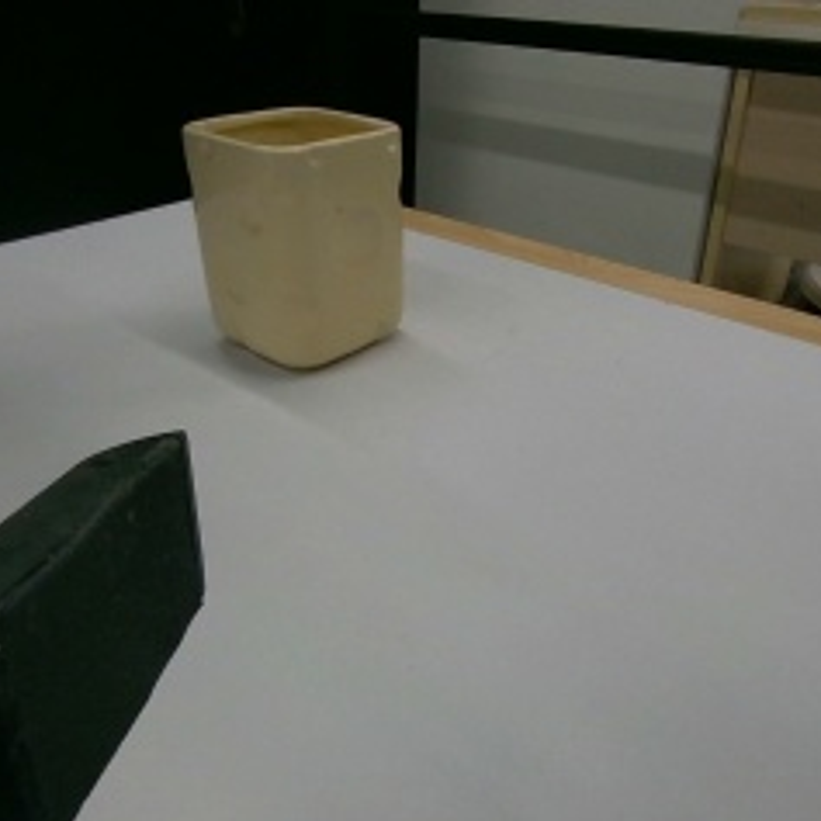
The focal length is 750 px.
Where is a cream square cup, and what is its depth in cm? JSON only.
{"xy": [296, 168], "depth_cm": 31.7}
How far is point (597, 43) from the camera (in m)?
1.188
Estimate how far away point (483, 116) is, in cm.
167.0
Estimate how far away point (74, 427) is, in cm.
32.8
